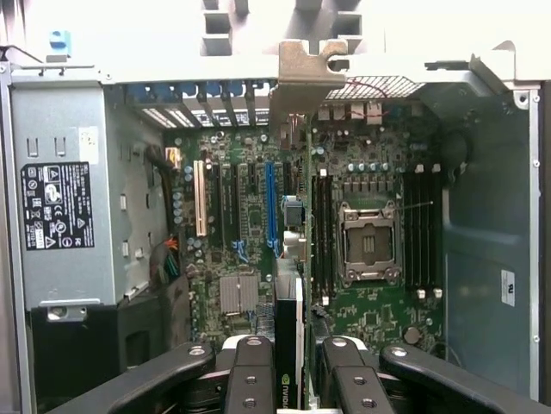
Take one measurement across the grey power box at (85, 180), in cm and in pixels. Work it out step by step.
Physical span ≈ 16.4 cm
Edges: (80, 84), (93, 304)
Span in the image = sqrt((93 - 80)^2 + (304 - 84)^2) = 220 px
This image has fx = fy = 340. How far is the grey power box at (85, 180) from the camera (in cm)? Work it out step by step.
Depth = focal length * physical span / span in the image = 340 * 16.4 / 220 = 25.3 cm
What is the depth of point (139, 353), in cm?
27.3
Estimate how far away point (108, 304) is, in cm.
25.4
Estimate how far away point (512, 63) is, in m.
0.257
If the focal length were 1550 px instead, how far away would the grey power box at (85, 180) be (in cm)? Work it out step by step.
Depth = focal length * physical span / span in the image = 1550 * 16.4 / 220 = 115.5 cm
